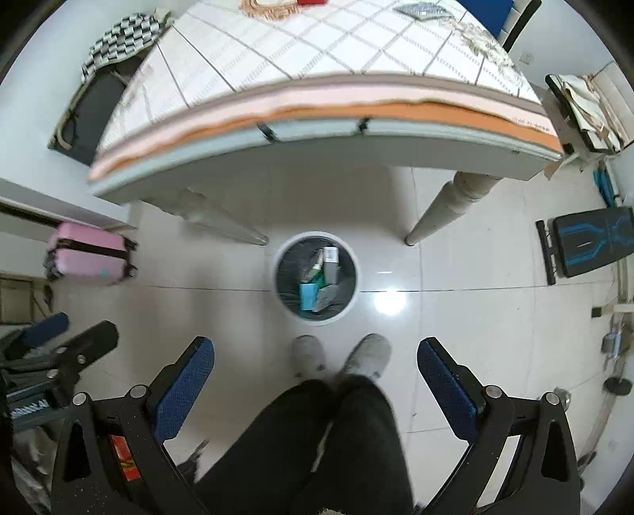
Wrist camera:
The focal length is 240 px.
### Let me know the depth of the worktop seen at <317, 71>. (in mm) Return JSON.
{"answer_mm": 195}

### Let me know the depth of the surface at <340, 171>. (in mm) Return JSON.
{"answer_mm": 920}

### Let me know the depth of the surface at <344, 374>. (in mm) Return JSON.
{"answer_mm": 783}

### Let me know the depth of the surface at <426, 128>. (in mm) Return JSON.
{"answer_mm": 176}

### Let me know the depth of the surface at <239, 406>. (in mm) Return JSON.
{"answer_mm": 876}

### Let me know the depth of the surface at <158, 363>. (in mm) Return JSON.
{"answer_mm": 950}

